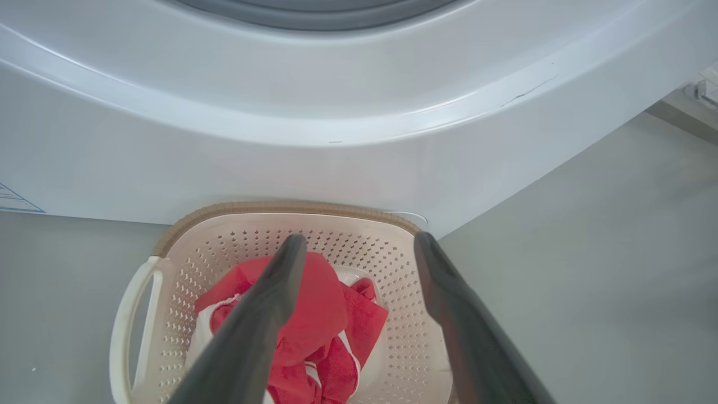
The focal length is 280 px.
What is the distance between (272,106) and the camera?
0.22 metres

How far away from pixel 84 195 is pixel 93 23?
20.4cm

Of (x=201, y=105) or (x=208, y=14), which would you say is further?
(x=201, y=105)

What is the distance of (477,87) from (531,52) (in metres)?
0.04

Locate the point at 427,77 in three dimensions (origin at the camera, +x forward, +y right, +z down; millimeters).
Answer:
(199, 48, -105)

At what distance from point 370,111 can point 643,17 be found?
0.617ft

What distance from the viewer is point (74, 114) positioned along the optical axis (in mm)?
188

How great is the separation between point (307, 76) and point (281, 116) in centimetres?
4.0

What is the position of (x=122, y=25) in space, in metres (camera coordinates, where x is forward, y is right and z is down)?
(0.155, -0.147, -0.119)

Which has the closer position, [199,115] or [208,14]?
[208,14]

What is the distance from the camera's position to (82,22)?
0.15m

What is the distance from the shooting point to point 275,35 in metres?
0.17

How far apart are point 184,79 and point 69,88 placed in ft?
0.24

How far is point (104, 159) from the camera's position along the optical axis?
0.767 feet

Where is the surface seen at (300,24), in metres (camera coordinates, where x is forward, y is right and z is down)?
(0.170, -0.039, -0.124)

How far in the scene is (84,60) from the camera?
6.67 inches

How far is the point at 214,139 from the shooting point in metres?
0.22

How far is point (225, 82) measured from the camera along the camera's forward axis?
0.653 ft

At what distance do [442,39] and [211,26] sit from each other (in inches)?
5.91

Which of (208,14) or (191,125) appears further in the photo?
(191,125)

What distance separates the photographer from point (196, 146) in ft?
0.74
